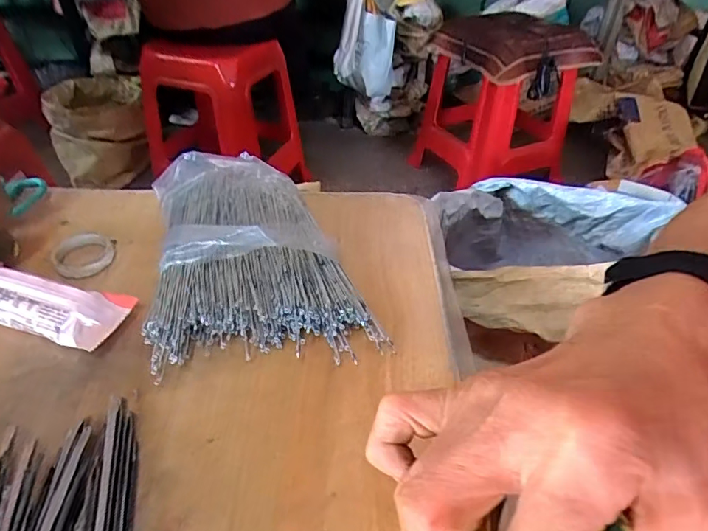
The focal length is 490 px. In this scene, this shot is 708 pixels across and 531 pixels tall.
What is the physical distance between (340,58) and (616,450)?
6.161 feet

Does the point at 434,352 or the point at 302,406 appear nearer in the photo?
the point at 302,406

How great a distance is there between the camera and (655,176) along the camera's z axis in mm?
1271

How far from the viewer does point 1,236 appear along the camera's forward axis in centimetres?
40.0

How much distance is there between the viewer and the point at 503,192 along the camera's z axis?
74.2cm

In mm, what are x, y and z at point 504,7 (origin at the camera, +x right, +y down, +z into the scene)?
(549, -941, 1767)

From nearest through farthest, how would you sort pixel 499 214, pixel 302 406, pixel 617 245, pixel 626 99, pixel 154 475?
pixel 154 475
pixel 302 406
pixel 617 245
pixel 499 214
pixel 626 99

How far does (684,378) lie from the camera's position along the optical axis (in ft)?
0.544

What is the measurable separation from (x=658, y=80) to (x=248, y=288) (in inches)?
78.64

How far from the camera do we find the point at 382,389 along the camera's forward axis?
1.026 feet

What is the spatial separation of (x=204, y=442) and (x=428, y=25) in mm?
1930

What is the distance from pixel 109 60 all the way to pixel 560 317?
1.940 meters

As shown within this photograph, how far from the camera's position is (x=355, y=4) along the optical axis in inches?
65.72

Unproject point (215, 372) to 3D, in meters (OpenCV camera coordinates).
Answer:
(-0.092, 0.071, 0.321)

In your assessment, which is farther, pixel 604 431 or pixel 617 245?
pixel 617 245

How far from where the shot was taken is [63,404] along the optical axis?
30.2 cm

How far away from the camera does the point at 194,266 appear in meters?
0.363

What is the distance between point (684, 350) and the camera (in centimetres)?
17.6

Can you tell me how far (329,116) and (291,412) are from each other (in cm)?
188.8

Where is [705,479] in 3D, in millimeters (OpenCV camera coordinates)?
(110, 67, 152)

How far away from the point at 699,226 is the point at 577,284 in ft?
0.641

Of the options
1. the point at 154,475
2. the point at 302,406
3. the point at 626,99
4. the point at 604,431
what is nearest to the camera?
the point at 604,431
